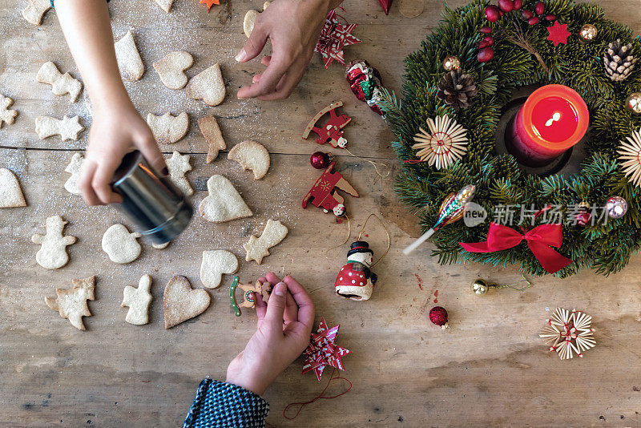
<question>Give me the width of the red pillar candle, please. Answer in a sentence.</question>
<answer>The width across the red pillar candle works out to 7 cm.</answer>
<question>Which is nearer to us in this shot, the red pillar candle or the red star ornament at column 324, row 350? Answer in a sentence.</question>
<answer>Between the red pillar candle and the red star ornament at column 324, row 350, the one that comes first in depth is the red pillar candle.</answer>
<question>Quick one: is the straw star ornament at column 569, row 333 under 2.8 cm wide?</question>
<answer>no</answer>
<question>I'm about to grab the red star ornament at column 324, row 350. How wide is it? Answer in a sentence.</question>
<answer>The true width of the red star ornament at column 324, row 350 is 6 cm.</answer>
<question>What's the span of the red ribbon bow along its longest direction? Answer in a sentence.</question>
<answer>The estimate for the length of the red ribbon bow is 12 cm.</answer>
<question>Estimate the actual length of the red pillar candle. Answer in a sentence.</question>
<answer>The maximum extent of the red pillar candle is roughly 9 cm.</answer>
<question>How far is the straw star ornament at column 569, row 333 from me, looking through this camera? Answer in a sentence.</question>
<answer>The camera depth at the straw star ornament at column 569, row 333 is 66 cm.</answer>
